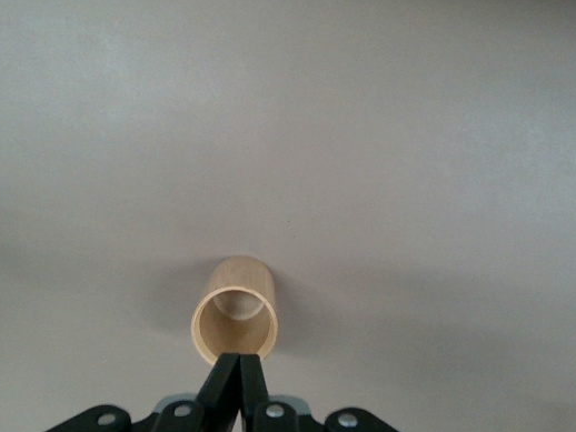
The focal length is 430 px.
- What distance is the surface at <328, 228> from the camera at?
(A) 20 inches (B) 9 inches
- (A) 20 inches
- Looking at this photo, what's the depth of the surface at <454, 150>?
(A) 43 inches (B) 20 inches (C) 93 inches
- (B) 20 inches
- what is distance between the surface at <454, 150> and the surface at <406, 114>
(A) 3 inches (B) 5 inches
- (A) 3 inches
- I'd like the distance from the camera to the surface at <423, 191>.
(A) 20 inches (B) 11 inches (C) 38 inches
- (A) 20 inches
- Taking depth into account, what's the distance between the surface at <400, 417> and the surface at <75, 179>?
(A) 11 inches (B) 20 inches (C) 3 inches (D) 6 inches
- (B) 20 inches
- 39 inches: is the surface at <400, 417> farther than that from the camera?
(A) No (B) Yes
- (A) No
